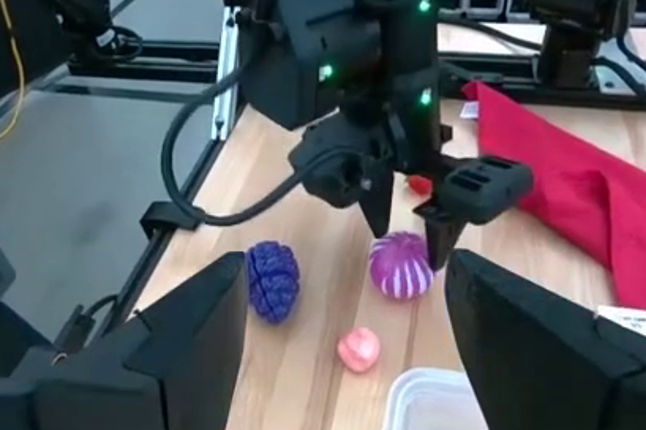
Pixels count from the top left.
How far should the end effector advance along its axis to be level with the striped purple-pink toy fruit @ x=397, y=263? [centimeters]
Around 24.5 cm.
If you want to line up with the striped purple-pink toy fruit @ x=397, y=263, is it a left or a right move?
Right.
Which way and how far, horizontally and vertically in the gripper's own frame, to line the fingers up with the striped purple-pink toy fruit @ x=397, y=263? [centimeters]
Right by 6.6 cm, then down by 13.6 cm.
